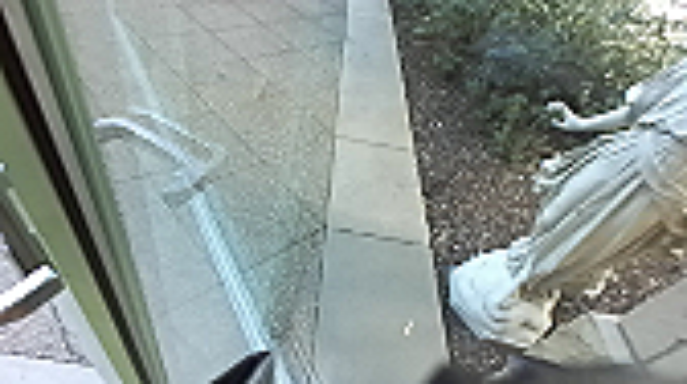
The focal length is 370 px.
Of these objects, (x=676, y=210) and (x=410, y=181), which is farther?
(x=410, y=181)

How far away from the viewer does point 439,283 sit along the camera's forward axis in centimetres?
150.5

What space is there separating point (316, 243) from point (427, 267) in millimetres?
601

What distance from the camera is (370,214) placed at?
5.600ft

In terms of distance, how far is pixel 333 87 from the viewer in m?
1.607

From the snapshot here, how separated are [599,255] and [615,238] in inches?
3.07

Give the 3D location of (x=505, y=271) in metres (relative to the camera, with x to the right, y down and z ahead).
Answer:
(0.598, 0.294, 1.358)

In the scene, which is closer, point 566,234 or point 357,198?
point 566,234

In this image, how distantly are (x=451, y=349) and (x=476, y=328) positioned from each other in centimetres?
12.6

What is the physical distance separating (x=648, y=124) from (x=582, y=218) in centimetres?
28.8

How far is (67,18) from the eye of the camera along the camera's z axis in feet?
0.752

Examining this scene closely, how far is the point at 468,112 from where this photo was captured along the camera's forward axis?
2.382 m

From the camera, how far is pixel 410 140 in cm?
219.6

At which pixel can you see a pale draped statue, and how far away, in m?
[594, 226], 1.009 m

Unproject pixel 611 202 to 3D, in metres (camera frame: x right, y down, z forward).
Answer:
(0.700, 0.027, 0.960)

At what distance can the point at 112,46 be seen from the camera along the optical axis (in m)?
0.305

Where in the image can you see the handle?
(30, 296)

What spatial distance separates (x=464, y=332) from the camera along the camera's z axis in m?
1.375
